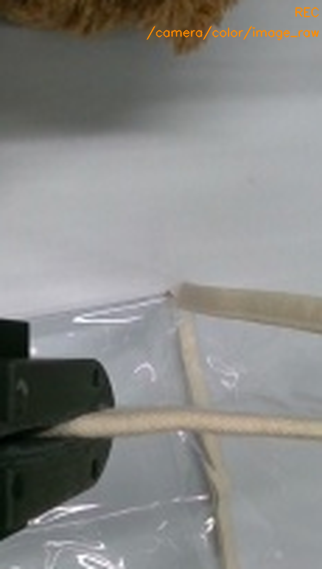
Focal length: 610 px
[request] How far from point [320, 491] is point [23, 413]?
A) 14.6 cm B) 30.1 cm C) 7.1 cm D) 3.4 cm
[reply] B) 30.1 cm
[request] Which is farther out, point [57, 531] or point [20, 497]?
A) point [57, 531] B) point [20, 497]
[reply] A) point [57, 531]
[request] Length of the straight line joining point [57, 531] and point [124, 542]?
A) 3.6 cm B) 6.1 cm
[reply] A) 3.6 cm
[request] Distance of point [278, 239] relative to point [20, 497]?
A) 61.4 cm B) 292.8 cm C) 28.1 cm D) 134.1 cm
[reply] C) 28.1 cm
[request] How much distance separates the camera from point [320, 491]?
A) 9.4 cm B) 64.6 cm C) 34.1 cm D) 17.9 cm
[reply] C) 34.1 cm
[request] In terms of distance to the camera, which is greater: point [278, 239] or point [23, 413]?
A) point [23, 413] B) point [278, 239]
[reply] B) point [278, 239]
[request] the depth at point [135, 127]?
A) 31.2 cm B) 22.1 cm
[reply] A) 31.2 cm
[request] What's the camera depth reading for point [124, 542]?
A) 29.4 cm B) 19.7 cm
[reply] A) 29.4 cm
